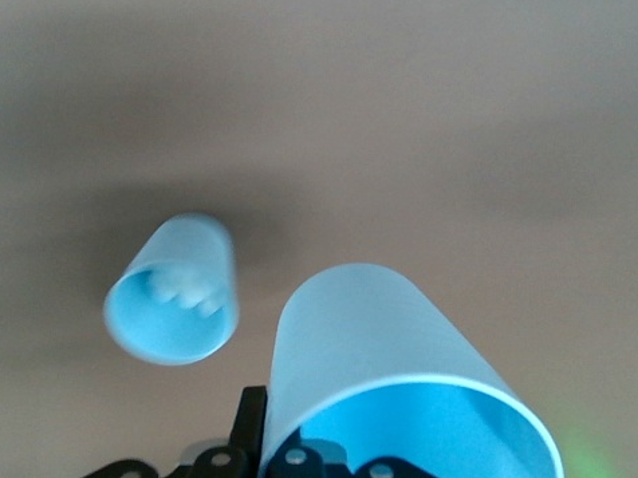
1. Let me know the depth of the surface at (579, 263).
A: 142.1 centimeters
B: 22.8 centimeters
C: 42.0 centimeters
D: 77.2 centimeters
C
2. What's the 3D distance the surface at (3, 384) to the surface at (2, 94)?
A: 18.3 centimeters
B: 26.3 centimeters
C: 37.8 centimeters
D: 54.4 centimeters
B
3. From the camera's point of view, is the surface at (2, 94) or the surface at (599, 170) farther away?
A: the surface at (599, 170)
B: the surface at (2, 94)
A
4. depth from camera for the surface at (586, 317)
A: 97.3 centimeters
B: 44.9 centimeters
B
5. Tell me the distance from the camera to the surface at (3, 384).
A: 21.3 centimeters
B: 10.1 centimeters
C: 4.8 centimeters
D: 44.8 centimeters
D
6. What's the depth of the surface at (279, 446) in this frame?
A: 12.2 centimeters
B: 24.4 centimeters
A
